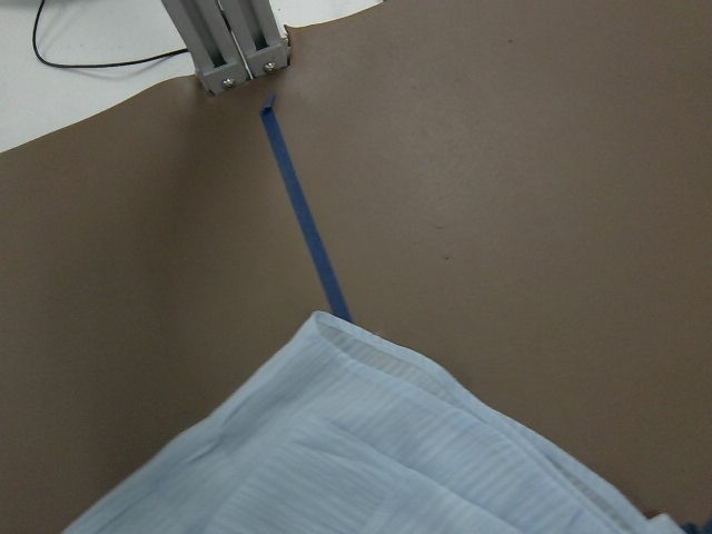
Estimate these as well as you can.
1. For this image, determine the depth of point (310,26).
0.400 meters
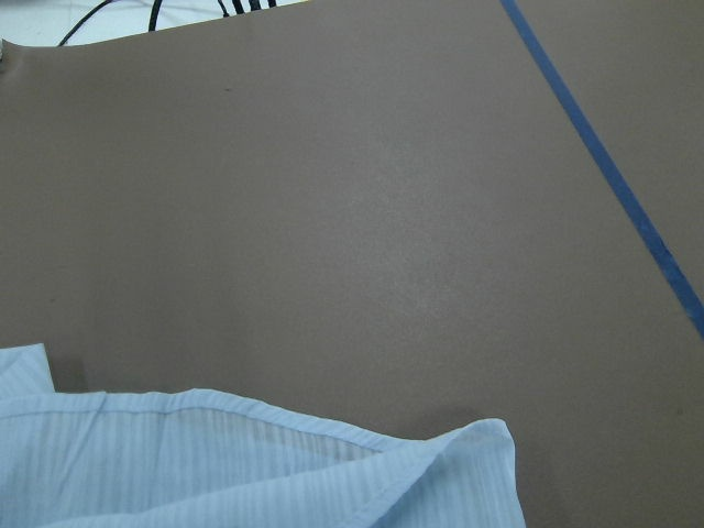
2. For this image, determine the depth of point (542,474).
0.223 meters
